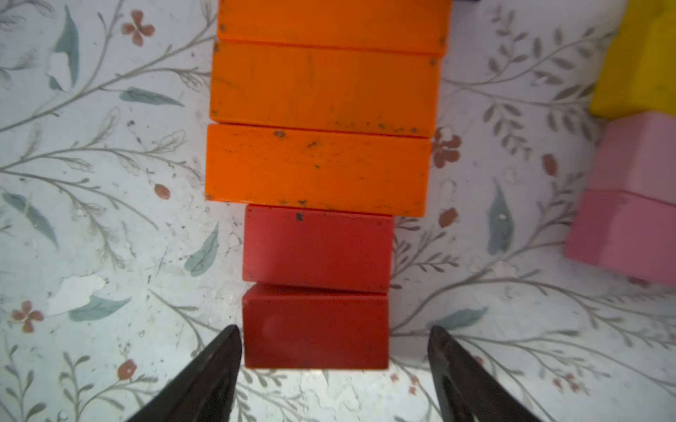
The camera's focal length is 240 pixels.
1. What is the forward (approach-axis) distance from the jaw tips to the red block located at 306,248?
1.6 centimetres
2. Does the pink block located at 611,224 appear on the right-hand side relative to the gripper? Reply YES or NO.
YES
3. alignment move for the red block located at 306,248?
left by 1.2 centimetres, up by 3.1 centimetres
4. by how far is the pink block located at 611,224 above or below the gripper axis in the wrist cam image
up by 4.1 centimetres
5. what's the forward distance to the pink block located at 611,224 from the fingertips along the gripper's pointing direction
1.7 centimetres
